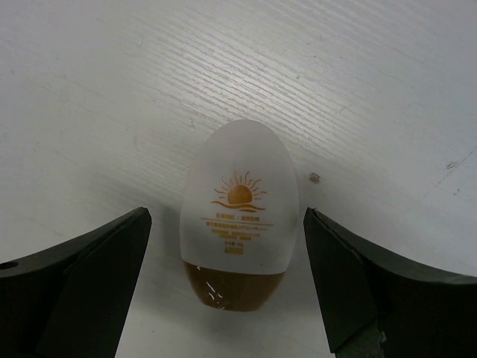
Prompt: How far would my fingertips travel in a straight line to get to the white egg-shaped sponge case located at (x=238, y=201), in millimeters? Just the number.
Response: 12

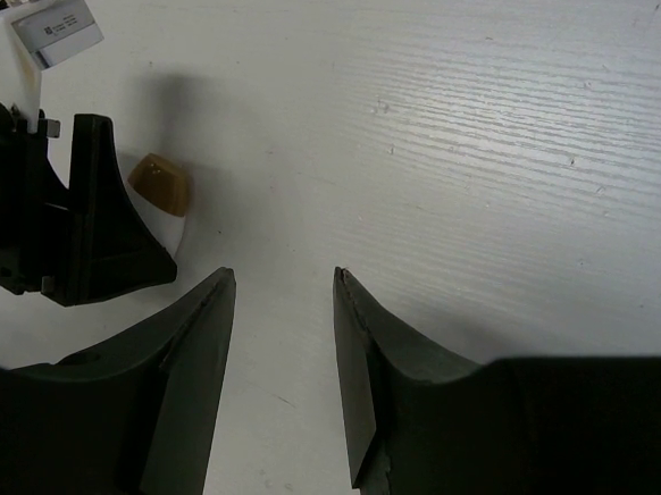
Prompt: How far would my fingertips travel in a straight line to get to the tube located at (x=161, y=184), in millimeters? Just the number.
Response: 176

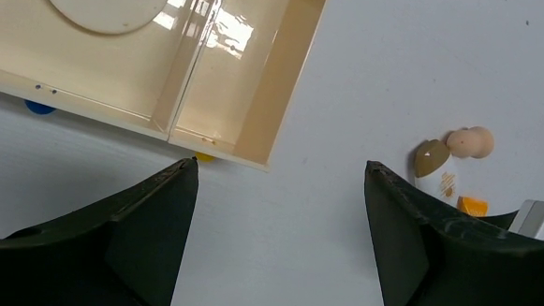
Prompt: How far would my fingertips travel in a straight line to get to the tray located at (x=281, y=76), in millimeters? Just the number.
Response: 158

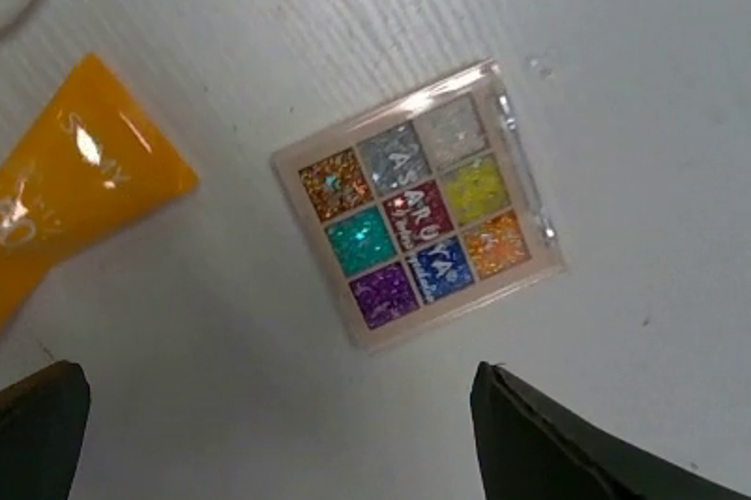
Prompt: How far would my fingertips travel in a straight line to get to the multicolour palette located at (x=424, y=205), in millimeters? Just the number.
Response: 99

